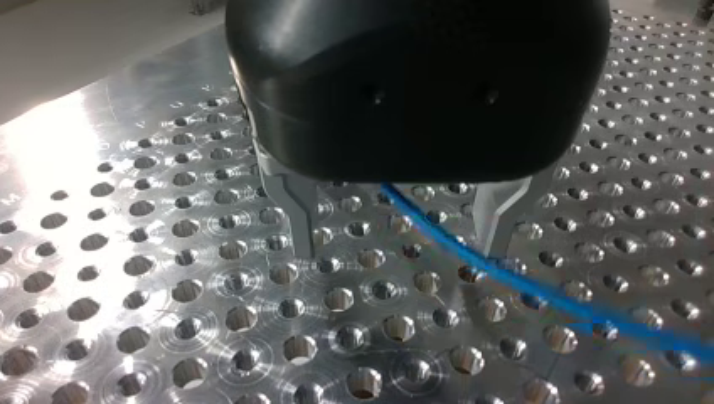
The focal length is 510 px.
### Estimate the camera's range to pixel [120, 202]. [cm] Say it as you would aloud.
Eighteen centimetres

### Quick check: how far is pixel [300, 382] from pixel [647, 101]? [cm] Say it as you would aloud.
Twenty-two centimetres

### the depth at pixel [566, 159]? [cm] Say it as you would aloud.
Twenty-one centimetres

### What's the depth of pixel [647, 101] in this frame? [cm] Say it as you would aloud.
Twenty-five centimetres

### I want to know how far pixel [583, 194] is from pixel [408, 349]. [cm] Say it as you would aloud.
Ten centimetres

